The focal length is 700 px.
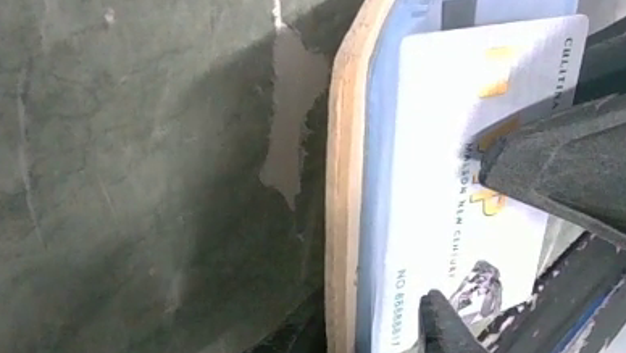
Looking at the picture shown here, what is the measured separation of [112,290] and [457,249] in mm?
82

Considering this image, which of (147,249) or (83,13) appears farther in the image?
(147,249)

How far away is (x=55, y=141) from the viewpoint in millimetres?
109

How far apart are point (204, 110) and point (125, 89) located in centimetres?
1.7

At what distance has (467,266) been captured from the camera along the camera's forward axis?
173 mm

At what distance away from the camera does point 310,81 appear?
14.5 cm

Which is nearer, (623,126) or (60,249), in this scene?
(60,249)

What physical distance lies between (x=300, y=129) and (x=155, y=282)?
0.04m

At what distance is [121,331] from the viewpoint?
129 millimetres

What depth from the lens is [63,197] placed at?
0.11 m

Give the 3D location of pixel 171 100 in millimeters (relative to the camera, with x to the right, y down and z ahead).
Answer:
(-23, -12, 122)

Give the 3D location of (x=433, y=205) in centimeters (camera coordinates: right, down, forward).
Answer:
(2.8, 0.7, 15.7)

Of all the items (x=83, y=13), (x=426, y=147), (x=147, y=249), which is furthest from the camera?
(x=426, y=147)

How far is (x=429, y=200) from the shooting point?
0.15 meters

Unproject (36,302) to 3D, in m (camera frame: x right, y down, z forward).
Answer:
(-0.043, 0.020, 0.115)

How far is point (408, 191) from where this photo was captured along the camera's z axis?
0.492 ft

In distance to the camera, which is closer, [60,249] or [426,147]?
[60,249]

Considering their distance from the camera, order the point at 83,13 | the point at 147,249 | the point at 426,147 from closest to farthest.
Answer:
1. the point at 83,13
2. the point at 147,249
3. the point at 426,147

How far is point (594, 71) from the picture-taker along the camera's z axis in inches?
6.67

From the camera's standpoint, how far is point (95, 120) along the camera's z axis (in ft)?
0.37

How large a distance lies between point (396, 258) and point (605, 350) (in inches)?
13.25

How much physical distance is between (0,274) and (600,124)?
0.12m

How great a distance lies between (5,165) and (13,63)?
14 mm
